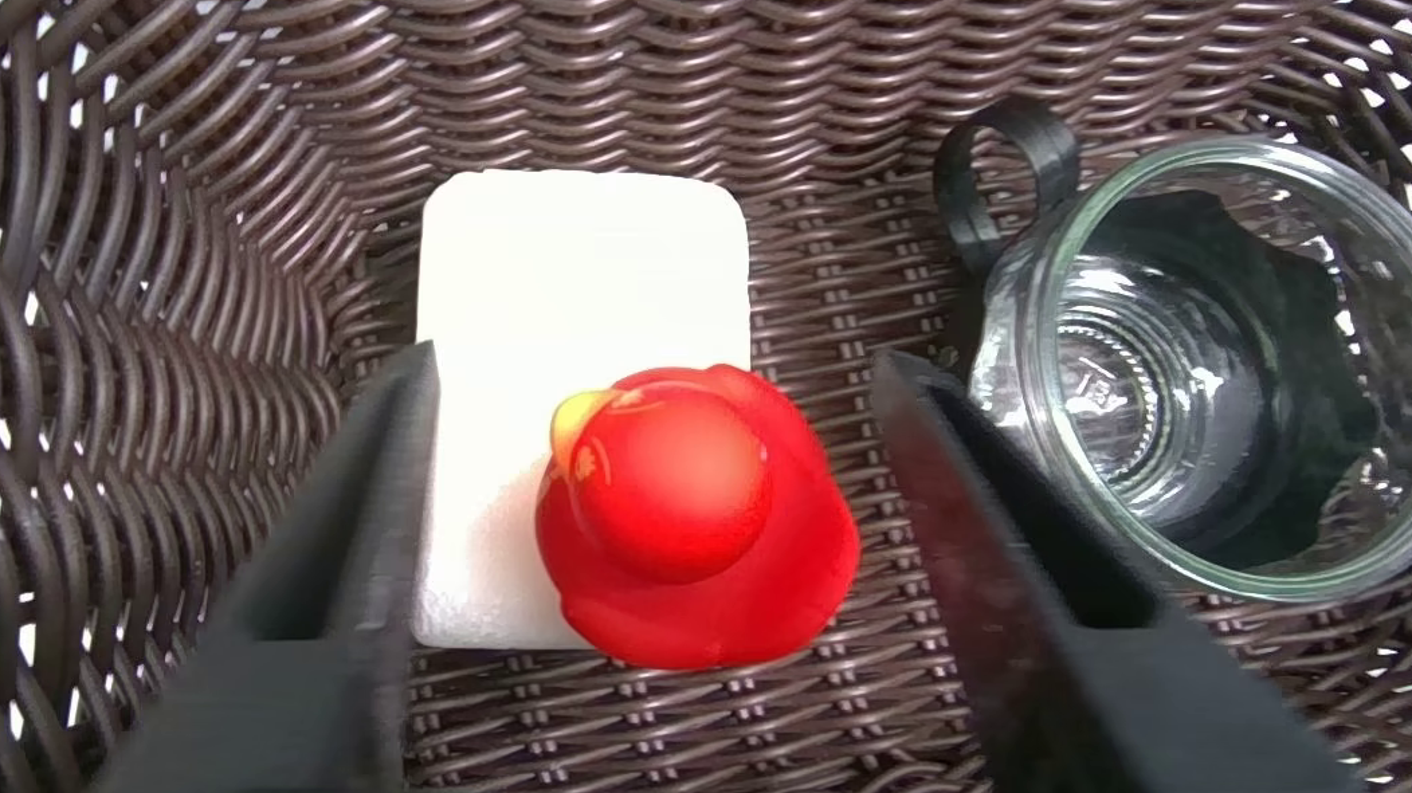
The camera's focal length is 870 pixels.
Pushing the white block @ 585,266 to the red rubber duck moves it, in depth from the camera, closer
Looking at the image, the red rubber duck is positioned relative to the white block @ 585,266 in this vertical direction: down.
